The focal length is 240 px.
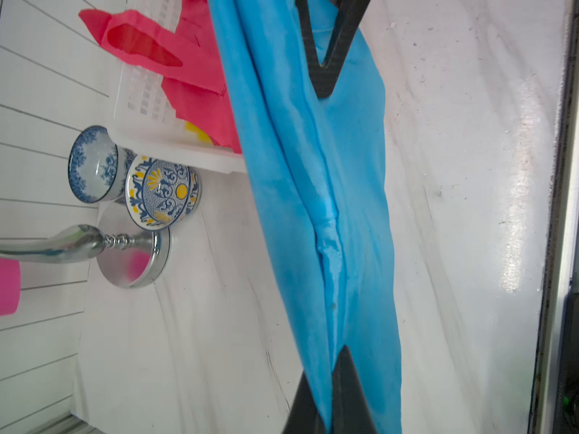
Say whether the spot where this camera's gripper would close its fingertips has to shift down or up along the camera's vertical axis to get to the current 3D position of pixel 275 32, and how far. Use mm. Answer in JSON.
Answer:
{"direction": "up", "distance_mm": 106}

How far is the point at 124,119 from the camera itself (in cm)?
34.5

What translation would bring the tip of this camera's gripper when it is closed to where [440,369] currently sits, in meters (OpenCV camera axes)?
(0.157, 0.110, 0.159)

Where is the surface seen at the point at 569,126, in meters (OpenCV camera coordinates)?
(0.288, -0.088, 0.214)

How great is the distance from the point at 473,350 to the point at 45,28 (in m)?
0.751

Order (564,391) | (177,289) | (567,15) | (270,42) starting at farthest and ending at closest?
1. (177,289)
2. (567,15)
3. (564,391)
4. (270,42)

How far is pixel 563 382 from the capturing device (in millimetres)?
198

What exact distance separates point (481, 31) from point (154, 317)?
59.4 cm

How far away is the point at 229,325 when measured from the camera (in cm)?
37.1

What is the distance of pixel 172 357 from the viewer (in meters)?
0.415

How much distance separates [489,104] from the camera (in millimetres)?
244

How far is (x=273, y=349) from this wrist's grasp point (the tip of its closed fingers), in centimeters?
27.6

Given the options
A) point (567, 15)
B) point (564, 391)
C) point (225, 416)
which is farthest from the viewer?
point (225, 416)

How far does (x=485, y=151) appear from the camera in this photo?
24.4 centimetres

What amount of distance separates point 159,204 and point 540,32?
1.692 ft

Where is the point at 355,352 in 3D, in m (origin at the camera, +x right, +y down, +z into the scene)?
(0.030, 0.056, 0.105)

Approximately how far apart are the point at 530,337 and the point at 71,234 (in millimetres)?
583

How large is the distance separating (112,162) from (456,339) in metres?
0.564

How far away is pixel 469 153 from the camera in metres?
0.250

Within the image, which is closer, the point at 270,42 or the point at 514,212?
the point at 270,42

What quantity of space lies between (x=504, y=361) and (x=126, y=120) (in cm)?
52.0

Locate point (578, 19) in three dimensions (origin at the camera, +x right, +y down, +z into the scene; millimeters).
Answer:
(300, -193, 213)

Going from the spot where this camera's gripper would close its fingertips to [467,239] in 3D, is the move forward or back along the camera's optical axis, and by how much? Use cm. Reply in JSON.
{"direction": "forward", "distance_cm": 15.3}

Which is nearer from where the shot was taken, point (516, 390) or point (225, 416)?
point (516, 390)

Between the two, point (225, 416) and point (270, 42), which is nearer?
point (270, 42)

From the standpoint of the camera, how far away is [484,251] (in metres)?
0.241

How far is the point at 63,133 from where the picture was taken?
1.587 ft
